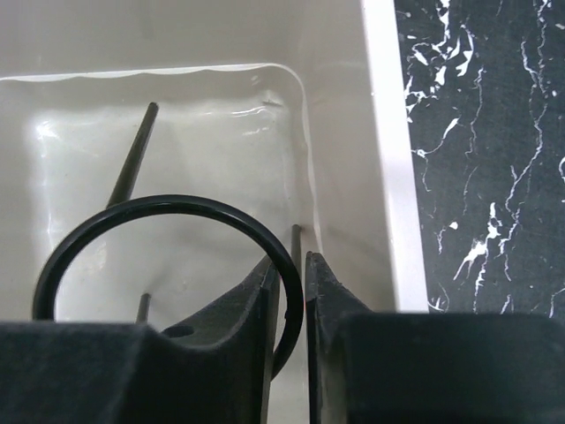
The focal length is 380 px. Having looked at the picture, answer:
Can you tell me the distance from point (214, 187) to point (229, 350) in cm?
20.6

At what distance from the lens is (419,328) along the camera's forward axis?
0.033m

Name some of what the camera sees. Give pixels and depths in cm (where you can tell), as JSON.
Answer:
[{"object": "black wire ring-stand", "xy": [166, 212]}, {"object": "black marble-look tabletop", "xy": [554, 177], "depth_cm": 27.6}, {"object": "pale beige rectangular plastic tub", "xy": [378, 177], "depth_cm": 12.5}]

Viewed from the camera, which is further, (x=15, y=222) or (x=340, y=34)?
(x=15, y=222)

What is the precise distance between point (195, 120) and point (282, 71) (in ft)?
0.230

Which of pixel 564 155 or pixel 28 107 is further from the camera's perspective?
pixel 564 155

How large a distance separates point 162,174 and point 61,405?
0.238 m

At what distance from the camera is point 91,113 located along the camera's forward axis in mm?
245

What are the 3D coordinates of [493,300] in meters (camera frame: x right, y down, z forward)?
(0.156, 0.065, 0.269)

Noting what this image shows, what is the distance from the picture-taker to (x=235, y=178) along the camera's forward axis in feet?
0.853

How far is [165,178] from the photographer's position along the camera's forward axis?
0.258 meters

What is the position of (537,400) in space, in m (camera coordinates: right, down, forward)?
(0.020, 0.015, 0.028)

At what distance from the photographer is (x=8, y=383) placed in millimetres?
32

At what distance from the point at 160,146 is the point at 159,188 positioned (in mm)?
28

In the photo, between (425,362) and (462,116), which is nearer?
(425,362)

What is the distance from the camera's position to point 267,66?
0.221 m

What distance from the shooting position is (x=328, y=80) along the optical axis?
0.167 m

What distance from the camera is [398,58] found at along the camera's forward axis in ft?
0.403
